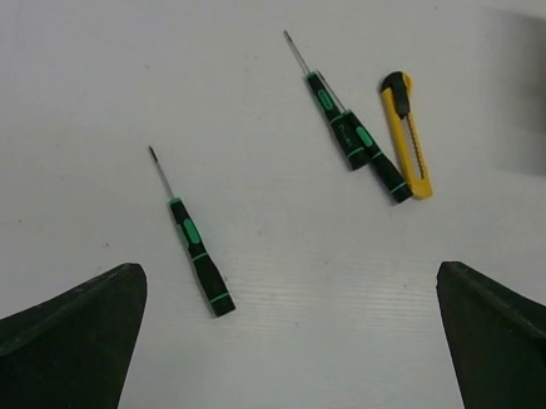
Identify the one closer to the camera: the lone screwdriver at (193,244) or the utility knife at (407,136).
lone screwdriver
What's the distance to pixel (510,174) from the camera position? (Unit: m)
0.474
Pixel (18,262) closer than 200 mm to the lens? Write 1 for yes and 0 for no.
0
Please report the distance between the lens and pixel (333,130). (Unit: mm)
432
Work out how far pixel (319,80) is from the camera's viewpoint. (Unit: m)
0.440
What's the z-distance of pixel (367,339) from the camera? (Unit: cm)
39.7
